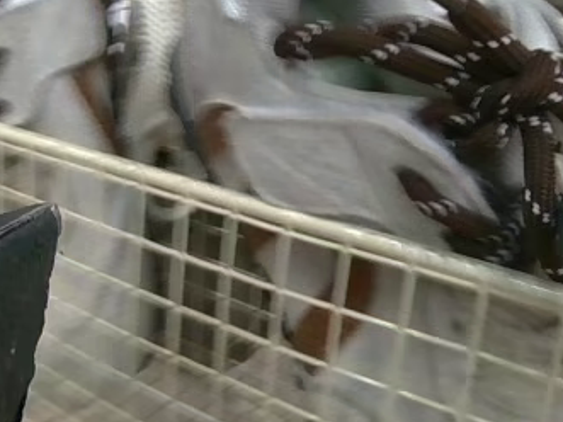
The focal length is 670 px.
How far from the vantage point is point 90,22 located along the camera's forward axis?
178mm

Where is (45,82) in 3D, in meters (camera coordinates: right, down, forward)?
(-0.063, -0.034, 0.171)

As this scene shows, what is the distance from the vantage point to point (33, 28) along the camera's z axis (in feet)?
0.547

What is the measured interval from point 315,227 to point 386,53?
3.5 cm

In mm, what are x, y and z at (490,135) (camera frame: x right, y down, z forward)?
(35, -13, 113)

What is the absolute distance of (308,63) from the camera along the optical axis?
126 mm

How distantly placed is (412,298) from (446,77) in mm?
43

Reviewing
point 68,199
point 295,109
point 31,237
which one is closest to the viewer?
point 31,237

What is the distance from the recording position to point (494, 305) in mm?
121

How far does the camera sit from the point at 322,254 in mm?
137

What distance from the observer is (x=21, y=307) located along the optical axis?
0.086 m

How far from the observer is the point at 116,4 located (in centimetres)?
18.8

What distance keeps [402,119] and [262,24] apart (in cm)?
3.2

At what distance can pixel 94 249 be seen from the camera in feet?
0.620

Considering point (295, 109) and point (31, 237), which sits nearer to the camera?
point (31, 237)

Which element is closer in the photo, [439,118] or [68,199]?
[439,118]

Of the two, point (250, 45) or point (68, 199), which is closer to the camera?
point (250, 45)

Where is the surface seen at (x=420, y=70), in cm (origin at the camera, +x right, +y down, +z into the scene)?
(2.4, -2.4, 11.5)

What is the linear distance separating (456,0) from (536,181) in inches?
1.28

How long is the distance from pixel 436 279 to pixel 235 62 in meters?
0.055

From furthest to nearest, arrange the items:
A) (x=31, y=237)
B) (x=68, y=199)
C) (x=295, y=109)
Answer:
1. (x=68, y=199)
2. (x=295, y=109)
3. (x=31, y=237)

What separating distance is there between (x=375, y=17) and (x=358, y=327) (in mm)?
64

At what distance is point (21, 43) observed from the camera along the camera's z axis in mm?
167
